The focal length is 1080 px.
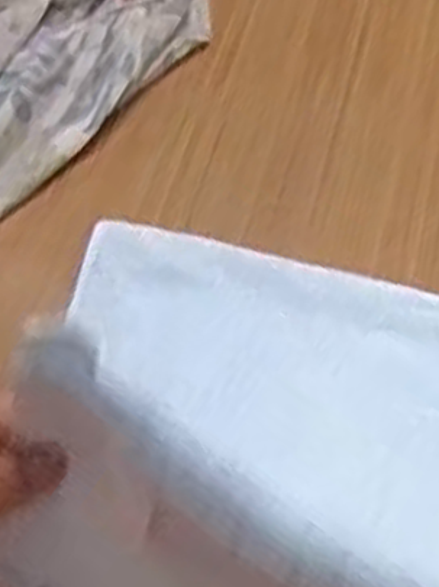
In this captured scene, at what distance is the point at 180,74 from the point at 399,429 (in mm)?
278

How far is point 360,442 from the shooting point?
525 millimetres

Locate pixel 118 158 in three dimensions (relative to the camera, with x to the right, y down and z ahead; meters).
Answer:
(-0.061, -0.082, 0.646)

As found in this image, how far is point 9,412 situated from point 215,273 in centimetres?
17.7

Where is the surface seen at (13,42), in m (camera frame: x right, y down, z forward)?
(-0.126, -0.154, 0.647)

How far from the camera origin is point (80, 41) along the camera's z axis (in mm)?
663

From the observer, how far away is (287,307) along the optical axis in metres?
0.568

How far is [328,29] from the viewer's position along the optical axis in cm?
70.1

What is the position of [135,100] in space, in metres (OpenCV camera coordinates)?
(-0.053, -0.120, 0.664)

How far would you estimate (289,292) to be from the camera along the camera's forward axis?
572 millimetres

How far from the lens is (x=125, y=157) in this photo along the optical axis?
646mm

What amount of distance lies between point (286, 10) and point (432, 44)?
10.1cm

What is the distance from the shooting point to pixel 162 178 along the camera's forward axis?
641 mm

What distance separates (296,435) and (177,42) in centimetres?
28.5

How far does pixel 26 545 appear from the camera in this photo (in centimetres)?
45.6

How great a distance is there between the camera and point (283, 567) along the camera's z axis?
346mm
